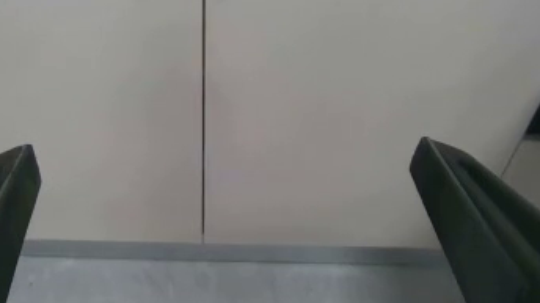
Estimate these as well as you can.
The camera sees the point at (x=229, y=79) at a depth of 638 mm.
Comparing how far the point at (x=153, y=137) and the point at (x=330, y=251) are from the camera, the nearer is the point at (x=153, y=137).
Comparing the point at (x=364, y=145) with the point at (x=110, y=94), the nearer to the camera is the point at (x=110, y=94).
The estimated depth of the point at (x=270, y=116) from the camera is 685 mm.
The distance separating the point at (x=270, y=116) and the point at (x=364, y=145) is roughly 143 mm.
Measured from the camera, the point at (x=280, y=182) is 771 mm away.
